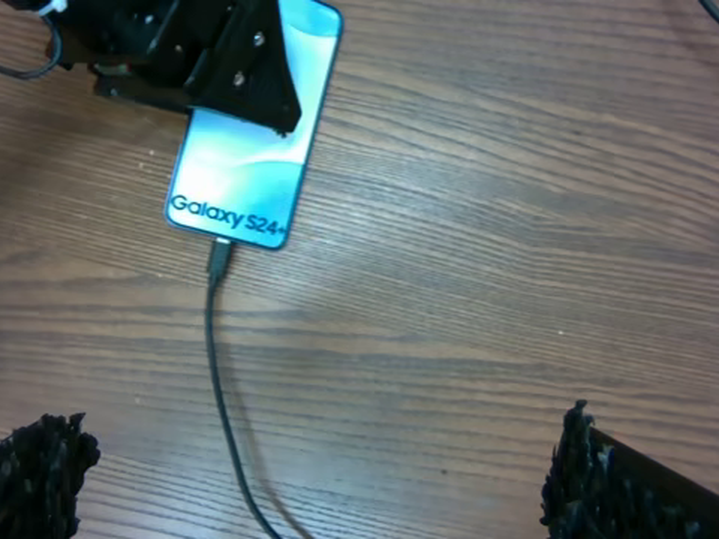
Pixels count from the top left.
Guess how far pixel (695,192) is from the lens. (Unit: m) Use a full sentence. Answer: The z-distance from the camera to pixel (695,192) is 0.320 m.
Pixel (199,33) and pixel (35,205): which is further from the camera? Use a full sentence. Answer: Of pixel (199,33) and pixel (35,205), the one sitting further away is pixel (35,205).
Pixel (367,229) — depth in m? Use a full sentence. Answer: The estimated depth of pixel (367,229) from the camera is 0.312 m.
What's the depth to pixel (598,391) in m? Use a full sentence. Answer: Looking through the camera, pixel (598,391) is about 0.318 m away.
Need depth of pixel (532,443) from the camera. (Unit: m) Use a full sentence. Answer: Pixel (532,443) is at a depth of 0.316 m.
If you measured straight from pixel (695,192) to pixel (598,391) with a ruler, what would you get in m? Use a full sentence. Answer: The distance separating pixel (695,192) and pixel (598,391) is roughly 0.140 m.
